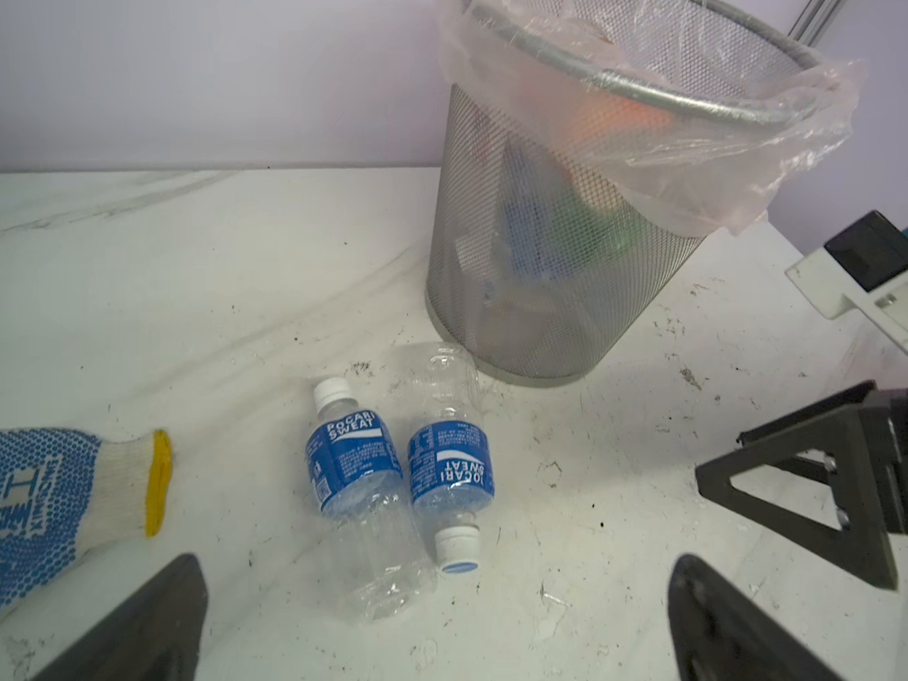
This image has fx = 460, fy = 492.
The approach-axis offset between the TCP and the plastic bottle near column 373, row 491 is 17.0 cm.
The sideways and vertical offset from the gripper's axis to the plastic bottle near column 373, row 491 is 4.3 cm left and 14.8 cm down.
